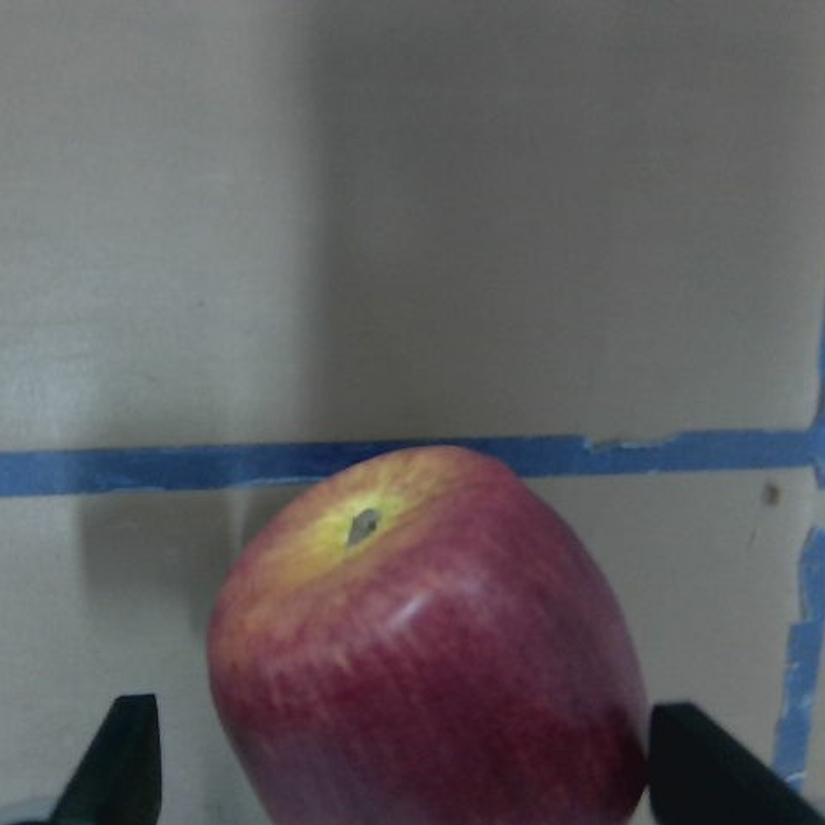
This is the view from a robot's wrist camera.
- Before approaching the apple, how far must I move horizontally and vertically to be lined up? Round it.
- 0 cm to the right / 2 cm up
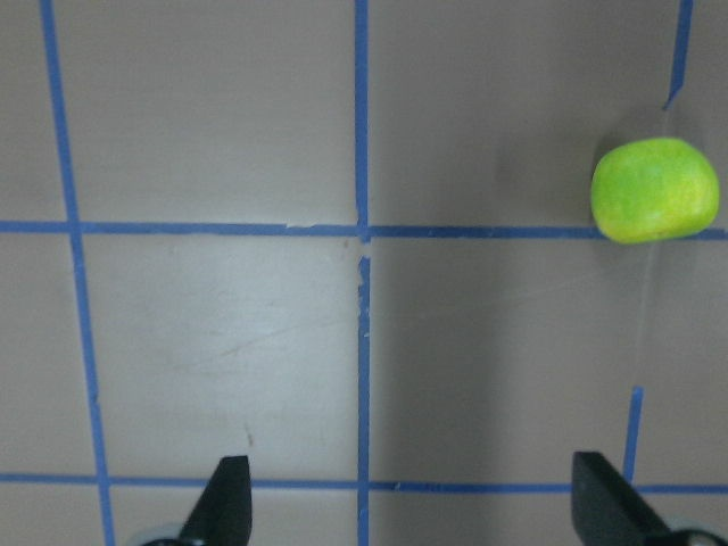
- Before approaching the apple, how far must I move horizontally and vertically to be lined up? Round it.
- 18 cm to the right / 9 cm up
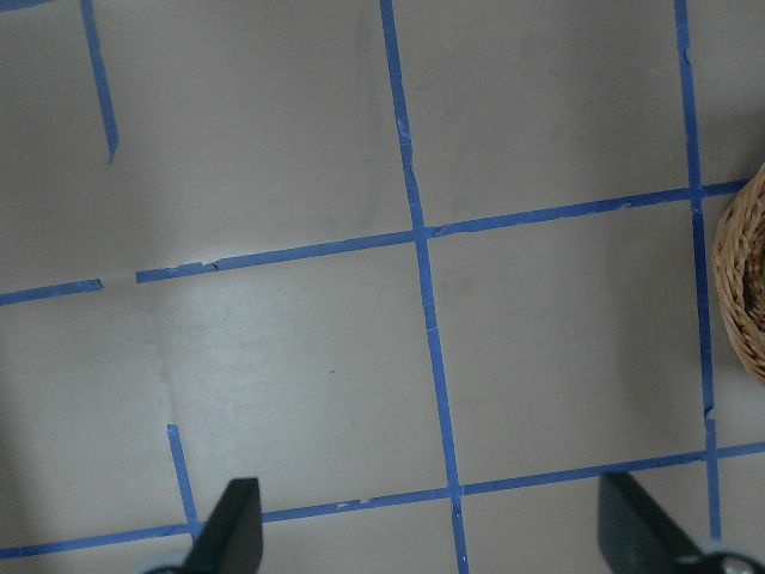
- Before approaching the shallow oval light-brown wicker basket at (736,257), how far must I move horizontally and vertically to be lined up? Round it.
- 25 cm to the right / 5 cm up
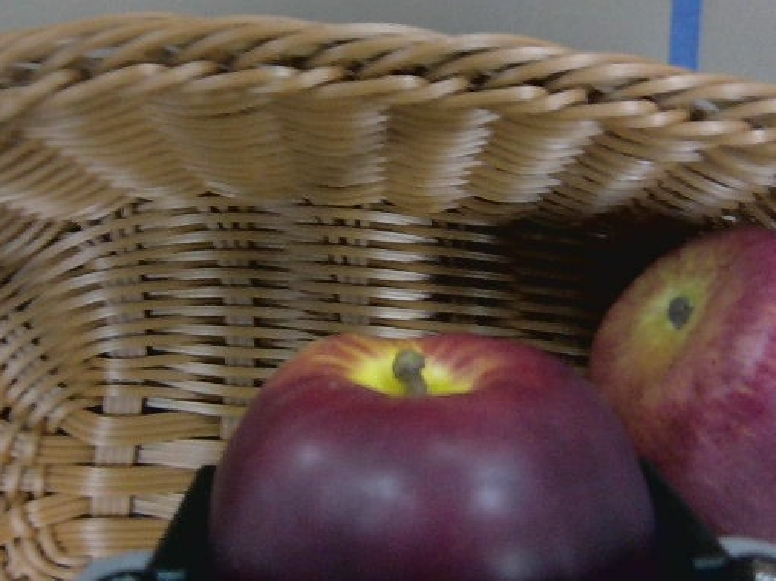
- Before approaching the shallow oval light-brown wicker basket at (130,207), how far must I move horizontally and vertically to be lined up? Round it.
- 8 cm to the left / 6 cm up
